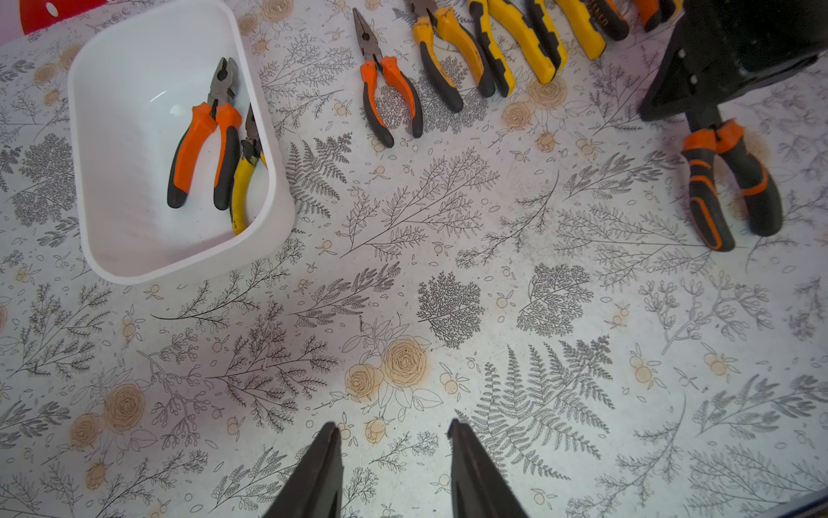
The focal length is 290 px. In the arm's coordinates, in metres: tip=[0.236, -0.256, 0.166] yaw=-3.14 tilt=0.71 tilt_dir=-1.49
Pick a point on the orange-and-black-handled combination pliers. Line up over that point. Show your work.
Orange-and-black-handled combination pliers: pixel (214, 114)
Where the gripper would land: (416, 378)
Error right in the image ≈ -0.204 m
Error up in the image ≈ 0.242 m
Image right, in the arm's axes = (cos(yaw), sin(yaw)) = (cos(-3.14), sin(-3.14)) = (-1.000, -0.002)
Image up, in the arm's axes = (-sin(yaw), cos(yaw)) = (0.002, -1.000)
Move = error right * image right + error up * image up = -0.204 * (-1.000, -0.002) + 0.242 * (0.002, -1.000) = (0.204, -0.242) m
New position = tip + move = (0.236, -0.256) + (0.204, -0.242) = (0.440, -0.498) m
Length of the move = sqrt(0.204^2 + (-0.242)^2) = 0.317 m
Already lined up (within 0.02 m)? 0.317 >= 0.02, so no
